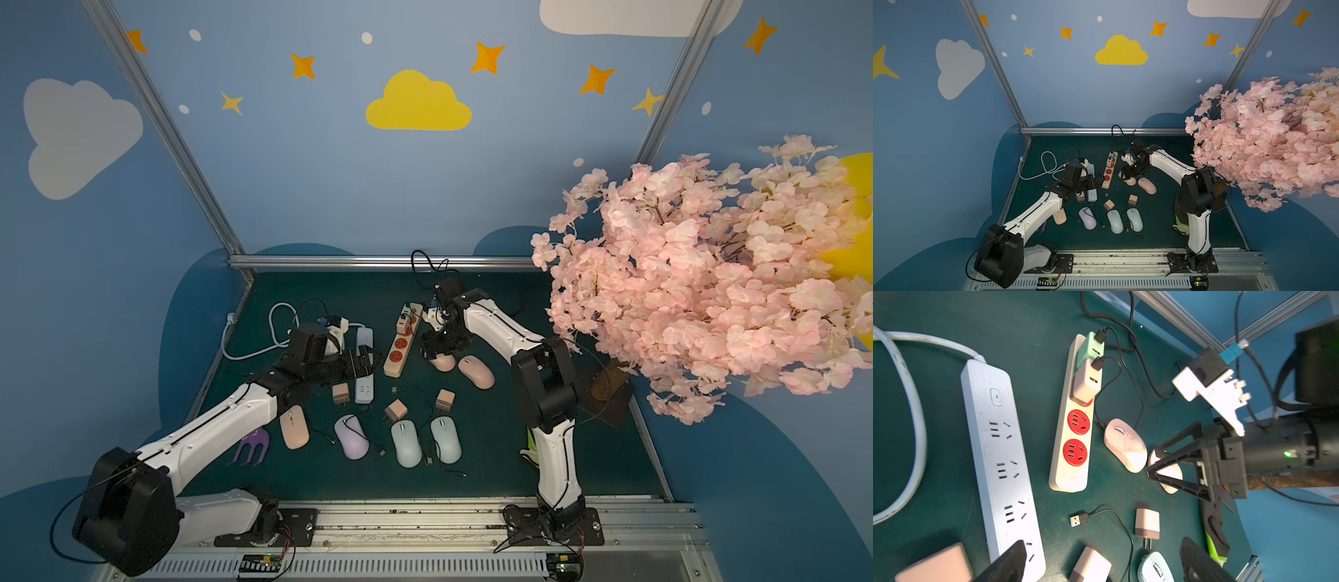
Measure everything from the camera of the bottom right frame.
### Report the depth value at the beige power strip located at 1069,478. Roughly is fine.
around 21cm

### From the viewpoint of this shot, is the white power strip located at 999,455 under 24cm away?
yes

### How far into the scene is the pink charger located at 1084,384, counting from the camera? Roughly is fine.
around 20cm

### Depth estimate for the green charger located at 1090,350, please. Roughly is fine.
around 21cm

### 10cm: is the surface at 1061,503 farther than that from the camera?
yes

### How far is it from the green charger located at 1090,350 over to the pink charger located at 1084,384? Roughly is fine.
around 5cm

